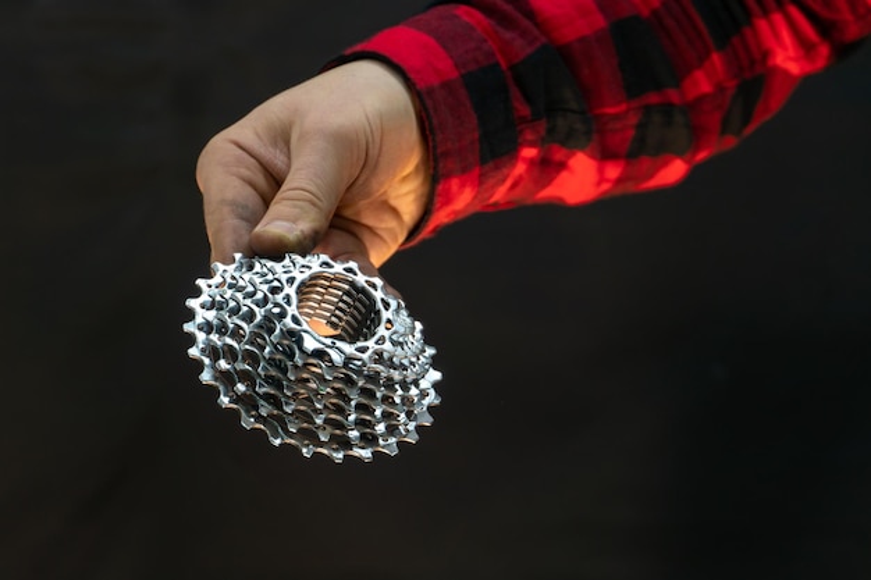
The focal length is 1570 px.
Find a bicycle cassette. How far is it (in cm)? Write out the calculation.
Position in the image: (312, 355)
Endpoints: (198, 296), (432, 419)
Size in pixels = √((432 − 198)² + (419 − 296)²) = 264 px
Actual size ≈ 10.6 cm
Depth = focal length × actual size / size in pixels = 1570 × 10.6 / 264 = 63.0 cm
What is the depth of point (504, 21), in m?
0.762
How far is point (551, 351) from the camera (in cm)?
89.1
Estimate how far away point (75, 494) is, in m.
0.840
